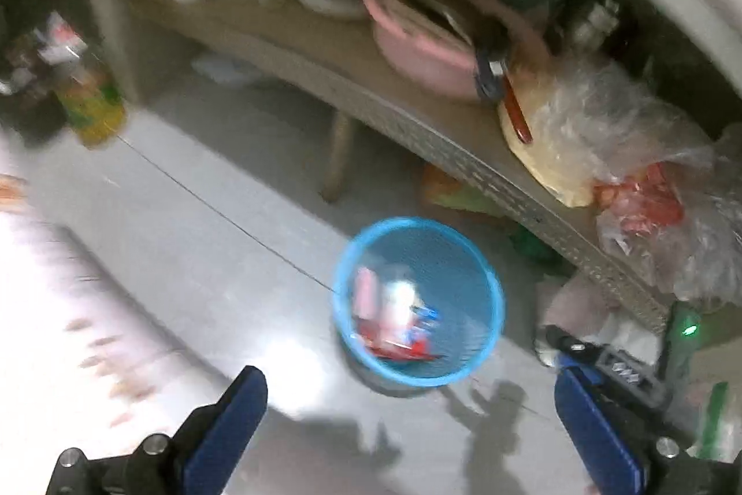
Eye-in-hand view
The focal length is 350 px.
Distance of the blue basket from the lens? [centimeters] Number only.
59.8
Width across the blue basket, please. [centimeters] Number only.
24.7
